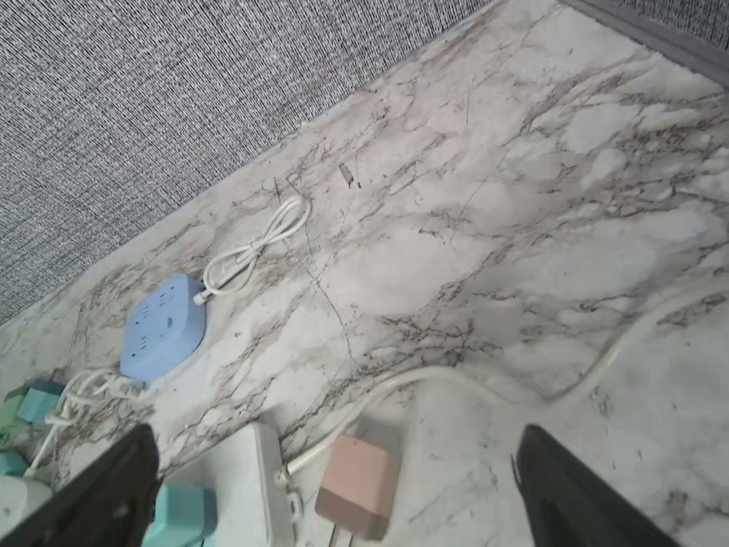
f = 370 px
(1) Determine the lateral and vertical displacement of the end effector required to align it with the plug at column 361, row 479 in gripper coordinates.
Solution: 1.0 cm to the right and 13.6 cm down
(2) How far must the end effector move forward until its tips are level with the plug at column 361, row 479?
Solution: 7.9 cm
